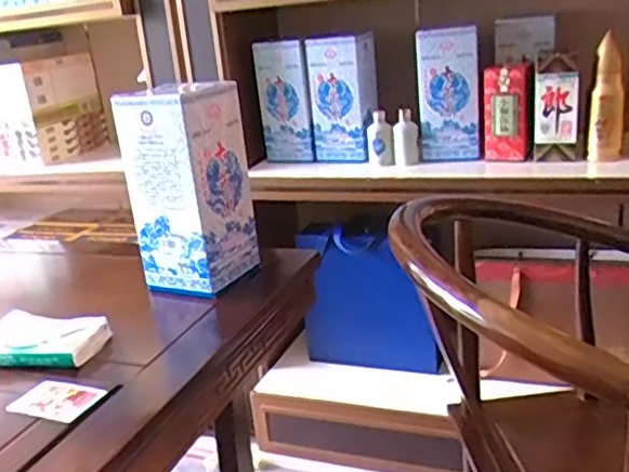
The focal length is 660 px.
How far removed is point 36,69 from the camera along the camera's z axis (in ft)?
5.795

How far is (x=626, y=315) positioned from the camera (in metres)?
1.367

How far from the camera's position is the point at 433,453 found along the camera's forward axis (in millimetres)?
1485

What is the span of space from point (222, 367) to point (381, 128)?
821mm

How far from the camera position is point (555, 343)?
513mm

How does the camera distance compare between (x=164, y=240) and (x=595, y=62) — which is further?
(x=595, y=62)

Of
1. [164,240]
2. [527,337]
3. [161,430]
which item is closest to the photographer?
[527,337]

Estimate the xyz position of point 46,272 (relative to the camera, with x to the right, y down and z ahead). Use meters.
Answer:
(-0.810, 0.109, 1.986)

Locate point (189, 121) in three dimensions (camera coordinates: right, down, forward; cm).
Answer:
(-16.2, -14.9, 85.7)

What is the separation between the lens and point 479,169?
4.714ft

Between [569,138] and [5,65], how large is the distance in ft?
4.605

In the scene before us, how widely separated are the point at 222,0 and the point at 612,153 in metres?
0.873

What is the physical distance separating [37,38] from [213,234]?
4.376 feet

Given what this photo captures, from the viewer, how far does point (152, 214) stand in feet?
2.995

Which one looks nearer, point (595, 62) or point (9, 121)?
point (595, 62)

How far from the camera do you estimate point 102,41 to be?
191.3cm

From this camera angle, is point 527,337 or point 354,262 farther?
point 354,262

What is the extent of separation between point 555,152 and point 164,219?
34.37 inches

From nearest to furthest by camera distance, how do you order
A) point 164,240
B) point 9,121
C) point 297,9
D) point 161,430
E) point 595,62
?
point 161,430 < point 164,240 < point 595,62 < point 297,9 < point 9,121

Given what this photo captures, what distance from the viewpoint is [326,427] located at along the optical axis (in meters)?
1.585

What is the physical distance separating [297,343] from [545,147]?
2.649 feet

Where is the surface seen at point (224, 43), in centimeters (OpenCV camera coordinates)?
(-20.3, -43.5, 149.0)

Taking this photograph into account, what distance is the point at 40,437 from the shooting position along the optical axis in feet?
2.073
